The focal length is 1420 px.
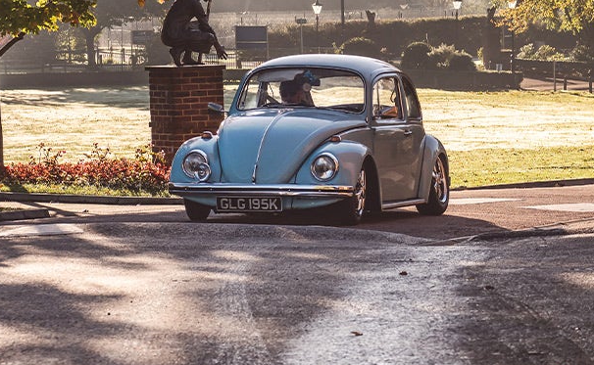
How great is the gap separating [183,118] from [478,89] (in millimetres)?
42301

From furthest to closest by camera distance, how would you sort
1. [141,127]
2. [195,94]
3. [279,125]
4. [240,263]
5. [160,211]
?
[141,127], [195,94], [160,211], [279,125], [240,263]

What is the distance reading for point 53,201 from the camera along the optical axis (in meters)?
19.4

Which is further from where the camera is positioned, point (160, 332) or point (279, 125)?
point (279, 125)

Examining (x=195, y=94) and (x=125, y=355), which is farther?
(x=195, y=94)

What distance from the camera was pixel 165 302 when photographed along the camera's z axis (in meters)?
8.75

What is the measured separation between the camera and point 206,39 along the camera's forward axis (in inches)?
843

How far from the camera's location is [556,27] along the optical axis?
2887 inches

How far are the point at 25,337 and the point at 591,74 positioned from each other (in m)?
62.6

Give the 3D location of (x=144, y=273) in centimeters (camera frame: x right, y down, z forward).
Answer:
(-108, 64, 1012)

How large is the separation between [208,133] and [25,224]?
2112 mm

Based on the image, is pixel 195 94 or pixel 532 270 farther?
pixel 195 94

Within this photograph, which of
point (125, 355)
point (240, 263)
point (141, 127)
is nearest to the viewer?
point (125, 355)

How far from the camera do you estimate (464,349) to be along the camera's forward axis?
7.11 metres

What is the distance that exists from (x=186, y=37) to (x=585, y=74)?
166 ft

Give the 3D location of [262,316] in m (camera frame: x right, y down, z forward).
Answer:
(-0.20, 0.78, 8.23)

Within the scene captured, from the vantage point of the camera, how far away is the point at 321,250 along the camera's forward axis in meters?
11.9

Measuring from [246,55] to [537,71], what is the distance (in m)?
17.1

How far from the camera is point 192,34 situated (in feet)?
70.3

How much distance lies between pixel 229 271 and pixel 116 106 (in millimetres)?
42347

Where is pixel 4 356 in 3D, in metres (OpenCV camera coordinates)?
(-1.44, 0.86, 7.08)

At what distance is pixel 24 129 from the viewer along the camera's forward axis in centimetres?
4055

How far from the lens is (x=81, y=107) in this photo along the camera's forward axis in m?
51.7
